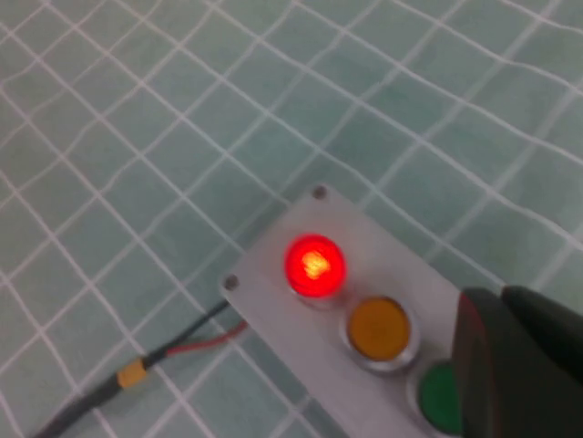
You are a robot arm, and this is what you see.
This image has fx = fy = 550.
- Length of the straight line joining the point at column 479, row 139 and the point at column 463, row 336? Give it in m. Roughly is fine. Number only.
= 0.25
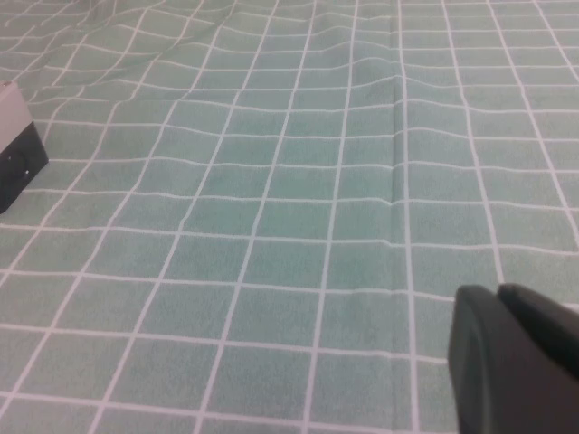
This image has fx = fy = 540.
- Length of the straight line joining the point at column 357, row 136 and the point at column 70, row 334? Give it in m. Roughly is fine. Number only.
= 0.24
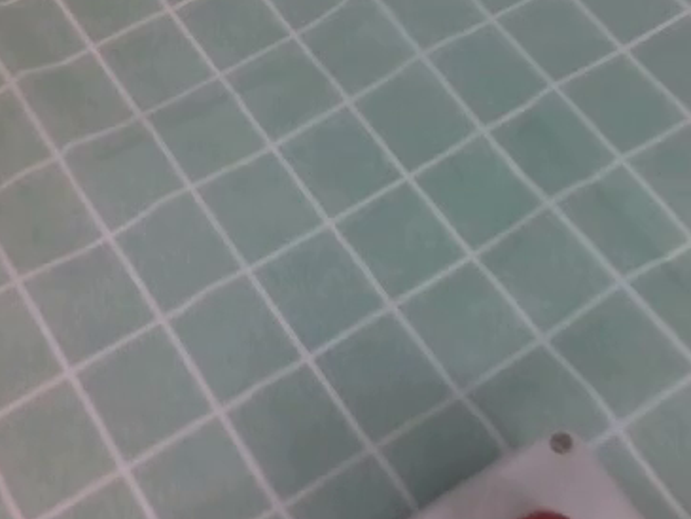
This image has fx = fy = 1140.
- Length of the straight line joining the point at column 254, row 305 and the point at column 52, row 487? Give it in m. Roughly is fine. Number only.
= 0.10
